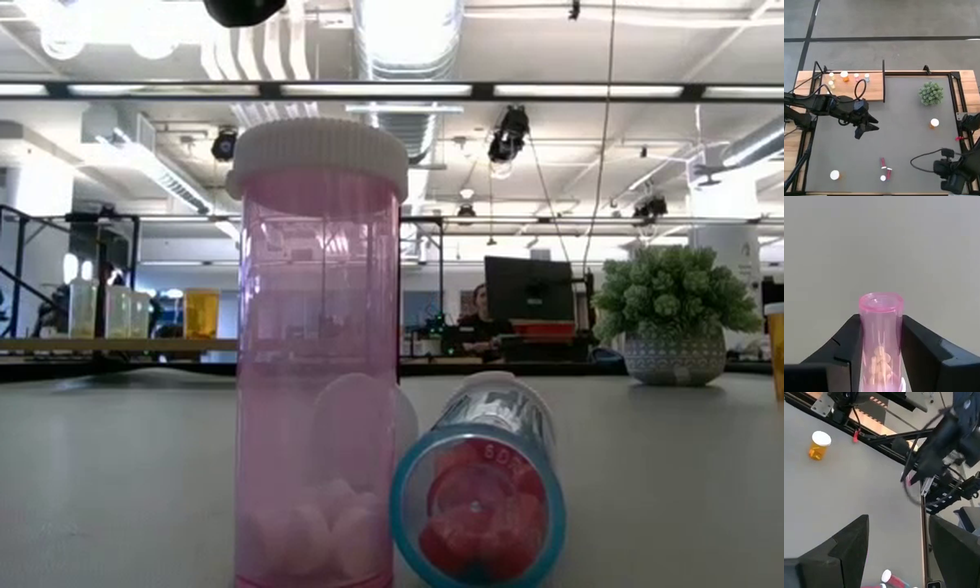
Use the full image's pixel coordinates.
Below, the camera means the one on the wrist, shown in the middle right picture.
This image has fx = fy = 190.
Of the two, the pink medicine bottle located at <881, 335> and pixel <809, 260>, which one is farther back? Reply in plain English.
Given the pink medicine bottle located at <881, 335> and pixel <809, 260>, the farther one from the lens is pixel <809, 260>.
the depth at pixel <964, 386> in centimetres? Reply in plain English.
Along the camera's viewing axis, pixel <964, 386> is 4.8 cm out.
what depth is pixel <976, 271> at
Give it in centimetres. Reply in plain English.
The range from the camera to pixel <976, 271> is 16.2 cm.
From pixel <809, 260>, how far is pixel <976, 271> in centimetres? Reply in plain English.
The distance separating pixel <809, 260> and pixel <976, 271> is roughly 13.9 cm.
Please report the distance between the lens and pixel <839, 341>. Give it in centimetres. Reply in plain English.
The estimated depth of pixel <839, 341> from the camera is 7.2 cm.
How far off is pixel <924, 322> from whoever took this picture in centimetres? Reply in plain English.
Seen from the camera, pixel <924, 322> lies at a depth of 16.4 cm.
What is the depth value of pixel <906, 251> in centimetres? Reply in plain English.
Pixel <906, 251> is at a depth of 15.7 cm.
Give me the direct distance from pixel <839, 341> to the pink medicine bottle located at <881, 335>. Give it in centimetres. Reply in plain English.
In the real scene, pixel <839, 341> and the pink medicine bottle located at <881, 335> are separated by 3.2 cm, point to point.
